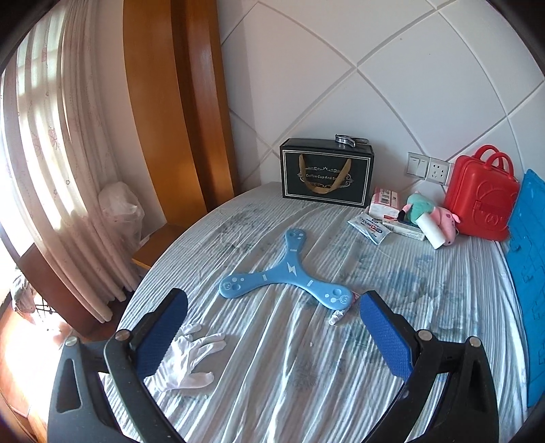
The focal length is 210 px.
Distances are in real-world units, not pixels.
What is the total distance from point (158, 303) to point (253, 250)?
0.257 metres

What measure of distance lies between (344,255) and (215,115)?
0.576m

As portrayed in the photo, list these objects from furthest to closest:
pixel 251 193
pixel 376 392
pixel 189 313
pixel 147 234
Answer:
pixel 147 234 > pixel 251 193 > pixel 189 313 > pixel 376 392

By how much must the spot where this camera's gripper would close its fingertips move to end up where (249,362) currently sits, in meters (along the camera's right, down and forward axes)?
(-0.036, 0.180, 0.162)

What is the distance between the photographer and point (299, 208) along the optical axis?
2.093ft

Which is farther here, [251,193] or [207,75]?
[251,193]

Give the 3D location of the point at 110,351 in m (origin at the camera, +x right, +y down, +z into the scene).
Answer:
(-0.061, 0.046, 0.051)

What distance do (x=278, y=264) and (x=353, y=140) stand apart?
428 millimetres

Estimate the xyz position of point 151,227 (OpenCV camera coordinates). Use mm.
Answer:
(-833, -20, 1289)

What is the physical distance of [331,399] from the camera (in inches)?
8.98

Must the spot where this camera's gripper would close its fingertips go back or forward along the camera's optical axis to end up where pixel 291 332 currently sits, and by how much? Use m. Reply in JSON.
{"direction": "forward", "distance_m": 0.199}

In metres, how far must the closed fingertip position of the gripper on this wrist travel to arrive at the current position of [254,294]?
0.290

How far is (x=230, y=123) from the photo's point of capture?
0.658 meters

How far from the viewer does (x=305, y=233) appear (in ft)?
1.741

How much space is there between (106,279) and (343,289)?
4.786 ft

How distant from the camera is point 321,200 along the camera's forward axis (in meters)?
0.649

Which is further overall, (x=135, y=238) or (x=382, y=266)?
(x=135, y=238)

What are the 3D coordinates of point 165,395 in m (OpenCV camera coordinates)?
(-0.178, 0.277, 0.234)

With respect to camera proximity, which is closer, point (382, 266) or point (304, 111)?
point (382, 266)

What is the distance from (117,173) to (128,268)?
2.163ft

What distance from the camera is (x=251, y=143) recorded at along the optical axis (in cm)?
73.8

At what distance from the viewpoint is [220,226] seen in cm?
59.7

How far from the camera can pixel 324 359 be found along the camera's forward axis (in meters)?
0.286

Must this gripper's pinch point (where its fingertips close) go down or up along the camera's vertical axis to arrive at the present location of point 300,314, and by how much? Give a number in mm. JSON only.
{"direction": "down", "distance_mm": 117}

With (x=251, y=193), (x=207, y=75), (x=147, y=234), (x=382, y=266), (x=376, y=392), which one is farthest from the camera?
(x=147, y=234)

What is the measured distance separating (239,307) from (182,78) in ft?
2.312

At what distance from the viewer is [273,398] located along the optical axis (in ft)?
0.788
